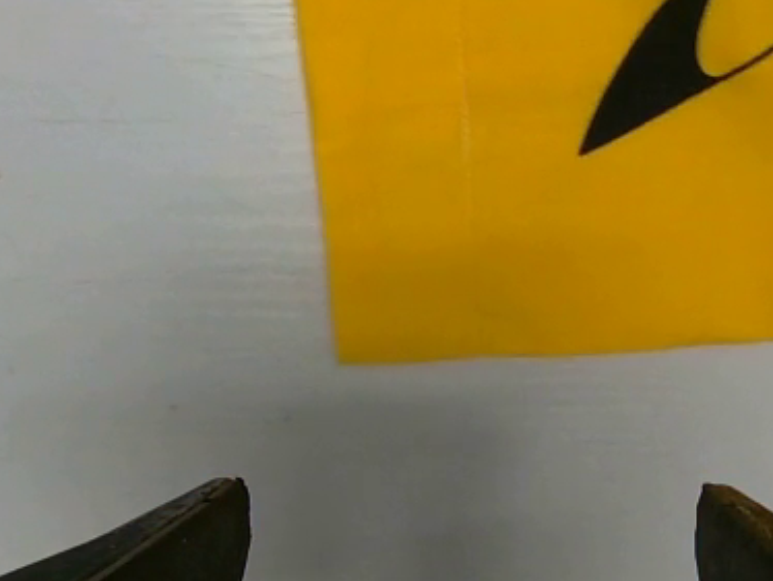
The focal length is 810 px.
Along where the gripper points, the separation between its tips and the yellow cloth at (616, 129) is 12 cm.
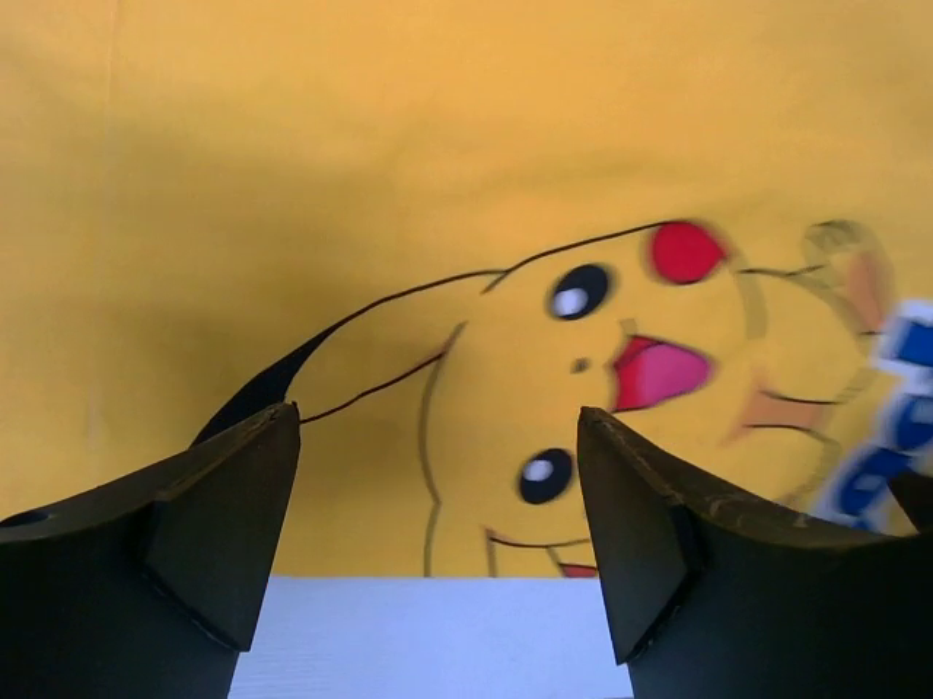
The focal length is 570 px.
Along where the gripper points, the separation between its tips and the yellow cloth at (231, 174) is 8 cm.
